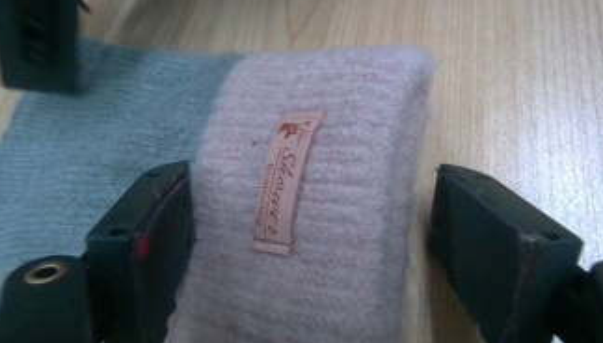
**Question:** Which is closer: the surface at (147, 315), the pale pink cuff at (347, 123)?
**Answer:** The surface at (147, 315) is nearer the lens.

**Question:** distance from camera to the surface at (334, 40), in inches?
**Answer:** Maybe 5.7 inches.

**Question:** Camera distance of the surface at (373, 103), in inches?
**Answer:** Its depth is about 3.8 inches.

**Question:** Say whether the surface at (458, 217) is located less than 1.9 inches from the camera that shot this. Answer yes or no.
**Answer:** No.

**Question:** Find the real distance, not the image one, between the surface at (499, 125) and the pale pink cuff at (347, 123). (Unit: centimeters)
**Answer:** It's about 4.9 centimeters.

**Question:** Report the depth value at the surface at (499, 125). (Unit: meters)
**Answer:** It's 0.116 meters away.

